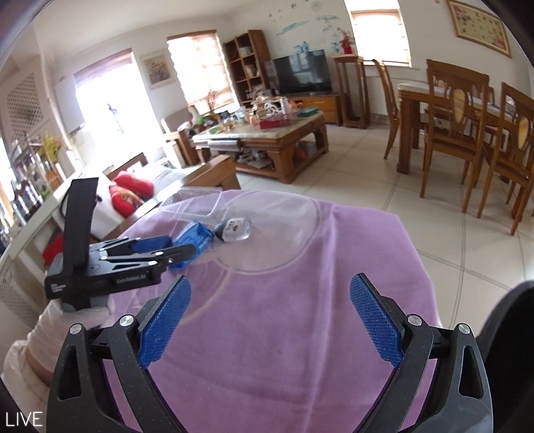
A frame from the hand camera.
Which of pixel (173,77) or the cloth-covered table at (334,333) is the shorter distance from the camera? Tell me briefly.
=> That would be the cloth-covered table at (334,333).
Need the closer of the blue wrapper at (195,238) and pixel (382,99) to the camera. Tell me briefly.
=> The blue wrapper at (195,238), I think.
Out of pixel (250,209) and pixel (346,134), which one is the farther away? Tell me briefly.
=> I think pixel (346,134).
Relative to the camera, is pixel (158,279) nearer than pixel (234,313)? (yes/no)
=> yes
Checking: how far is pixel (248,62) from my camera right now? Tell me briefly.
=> The depth is 322.3 centimeters.
